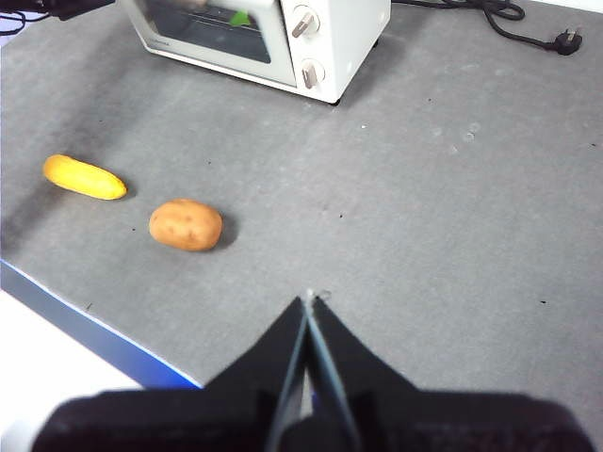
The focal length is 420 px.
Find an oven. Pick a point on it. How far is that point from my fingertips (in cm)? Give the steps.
Where the fingertips would meet: pixel (308, 306), depth: about 13.4 cm
Oven: pixel (284, 39), depth: about 54.8 cm
Forward = object depth - fingertip depth = 54.8 - 13.4 = 41.4 cm
Right of the fingertips: about -3.2 cm
Down from the fingertips: about -26.5 cm
Distance = sqrt(forward^2 + right^2 + down^2) = sqrt(41.4^2 + (-3.2)^2 + (-26.5)^2) = 49.3 cm
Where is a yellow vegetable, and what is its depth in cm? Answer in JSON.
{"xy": [86, 178], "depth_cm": 58.0}
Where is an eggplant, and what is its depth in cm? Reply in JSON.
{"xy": [242, 17], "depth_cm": 58.5}
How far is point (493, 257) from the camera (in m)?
0.497
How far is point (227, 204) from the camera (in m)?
0.577
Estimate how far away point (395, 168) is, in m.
0.578
